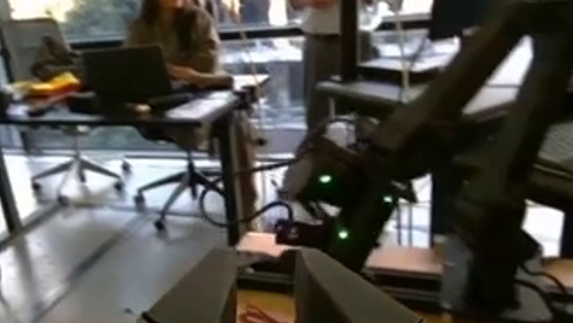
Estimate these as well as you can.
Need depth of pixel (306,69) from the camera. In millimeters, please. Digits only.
3068

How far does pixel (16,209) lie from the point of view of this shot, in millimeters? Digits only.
3084

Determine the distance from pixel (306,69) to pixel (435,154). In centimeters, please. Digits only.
247.1

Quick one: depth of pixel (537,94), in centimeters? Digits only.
69.7

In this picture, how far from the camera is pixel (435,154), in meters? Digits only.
0.646

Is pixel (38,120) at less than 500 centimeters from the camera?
yes

